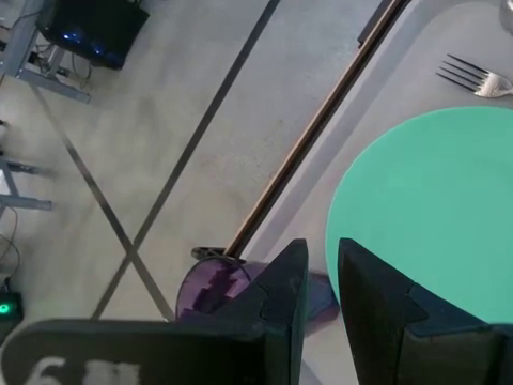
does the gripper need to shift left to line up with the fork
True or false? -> False
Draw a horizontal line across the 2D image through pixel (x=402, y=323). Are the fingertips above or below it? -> Above
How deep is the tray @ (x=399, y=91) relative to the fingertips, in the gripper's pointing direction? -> Approx. 300 millimeters
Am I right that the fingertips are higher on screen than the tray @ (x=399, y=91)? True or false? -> False
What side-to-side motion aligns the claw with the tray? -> Right by 112 millimeters
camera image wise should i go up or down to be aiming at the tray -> Up
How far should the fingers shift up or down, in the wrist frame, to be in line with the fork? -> Up by 46 millimeters
